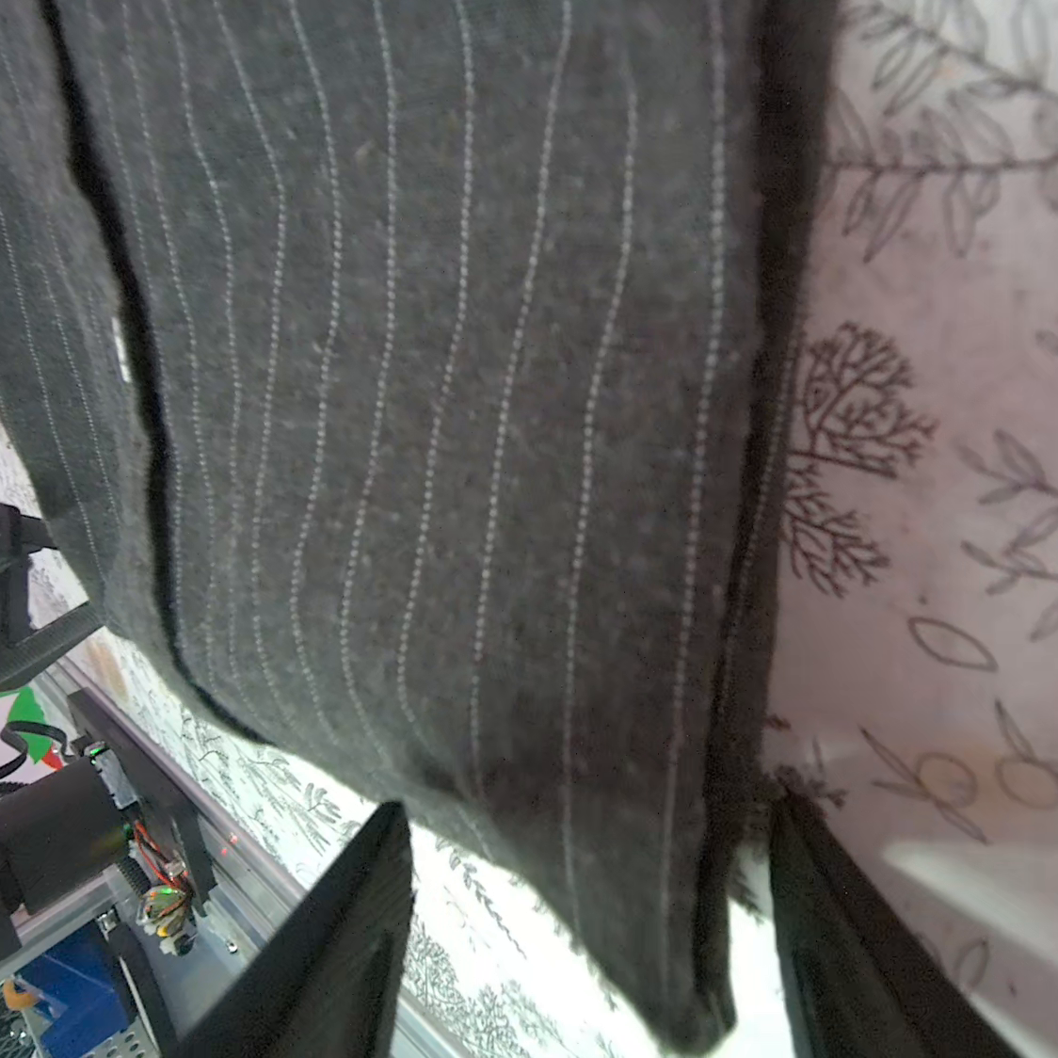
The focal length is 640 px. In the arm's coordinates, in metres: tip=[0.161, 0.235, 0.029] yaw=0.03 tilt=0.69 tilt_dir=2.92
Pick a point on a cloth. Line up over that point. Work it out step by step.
Cloth: at (360, 264)
Spot straight below the gripper: (659, 761)
Error right in the picture ≈ -0.026 m
Error up in the picture ≈ 0.077 m
Picture right, in the arm's axes = (cos(yaw), sin(yaw)) = (cos(0.03), sin(0.03)) = (1.000, 0.030)
Picture up, in the arm's axes = (-sin(yaw), cos(yaw)) = (-0.030, 1.000)
Move = error right × picture right + error up × picture up = -0.026 × (1.000, 0.030) + 0.077 × (-0.030, 1.000) = (-0.028, 0.076) m
Goal = tip + move = (0.161, 0.235) + (-0.028, 0.076) = (0.133, 0.311) m
Distance to move = √((-0.028)² + 0.076²) = 0.081 m
Already lined up (within 0.02 m)? 0.081 ≥ 0.02, so no
